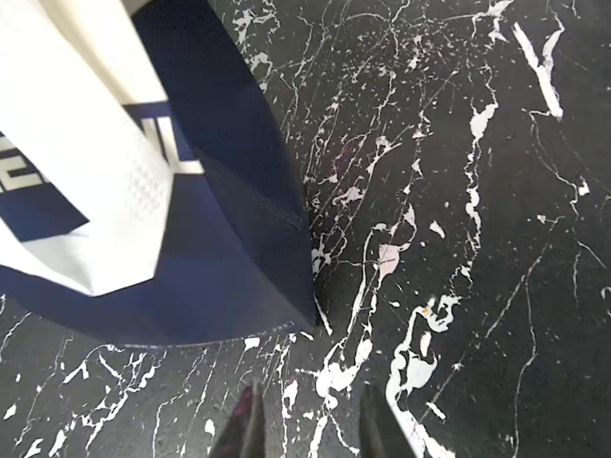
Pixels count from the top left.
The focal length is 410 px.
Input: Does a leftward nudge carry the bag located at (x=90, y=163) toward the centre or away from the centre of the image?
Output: away from the centre
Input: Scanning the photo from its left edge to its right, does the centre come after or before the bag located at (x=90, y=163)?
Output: after
